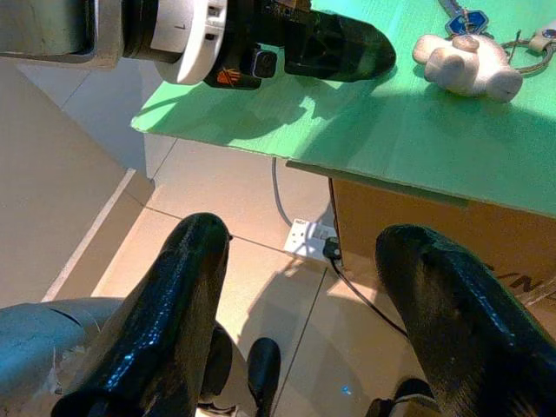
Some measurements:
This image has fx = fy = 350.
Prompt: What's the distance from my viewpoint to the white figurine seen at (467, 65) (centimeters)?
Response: 15.8cm

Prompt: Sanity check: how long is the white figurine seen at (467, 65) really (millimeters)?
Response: 48mm

